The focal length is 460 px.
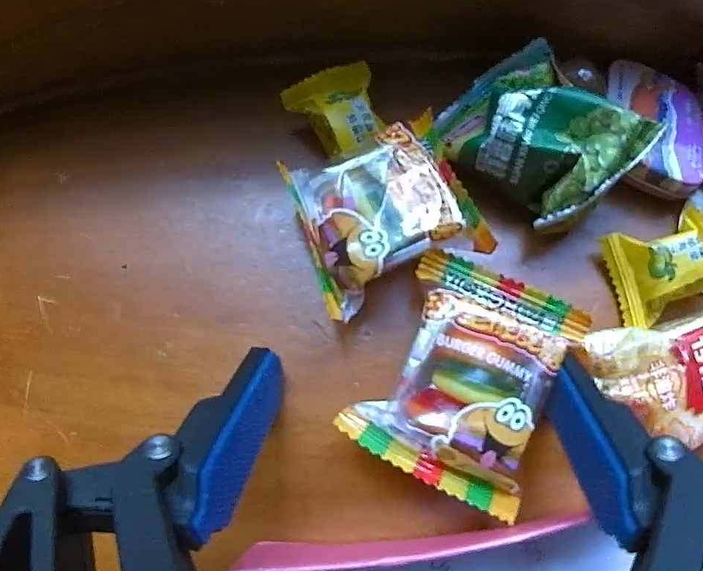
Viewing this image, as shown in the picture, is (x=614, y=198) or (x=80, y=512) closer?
(x=80, y=512)

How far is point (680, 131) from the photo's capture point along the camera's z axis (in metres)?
0.13

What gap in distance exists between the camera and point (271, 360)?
0.13 meters

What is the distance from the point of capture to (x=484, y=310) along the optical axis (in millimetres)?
119

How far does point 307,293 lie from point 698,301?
5.40 inches

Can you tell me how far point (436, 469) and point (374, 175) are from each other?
3.32 inches

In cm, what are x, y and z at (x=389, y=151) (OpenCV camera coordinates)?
(1.1, -4.0, 13.2)

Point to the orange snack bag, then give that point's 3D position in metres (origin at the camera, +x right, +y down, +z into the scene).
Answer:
(702, 361), at (0.105, 0.027, 0.107)

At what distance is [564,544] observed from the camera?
0.11 meters

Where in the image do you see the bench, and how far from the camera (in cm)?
(57,265), 16.1 cm

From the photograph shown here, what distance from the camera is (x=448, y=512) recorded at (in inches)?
5.04

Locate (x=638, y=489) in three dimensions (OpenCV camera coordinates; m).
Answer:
(0.049, 0.039, 0.064)

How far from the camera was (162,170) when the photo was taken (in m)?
0.17

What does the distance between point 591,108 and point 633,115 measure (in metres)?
0.01

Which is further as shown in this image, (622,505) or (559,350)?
(559,350)

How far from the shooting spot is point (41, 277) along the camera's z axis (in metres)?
0.16

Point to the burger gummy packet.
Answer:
[473,392]

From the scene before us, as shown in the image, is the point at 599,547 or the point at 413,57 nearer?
the point at 599,547

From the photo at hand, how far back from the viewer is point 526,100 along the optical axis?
0.13m

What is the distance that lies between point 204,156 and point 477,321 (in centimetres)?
11.8
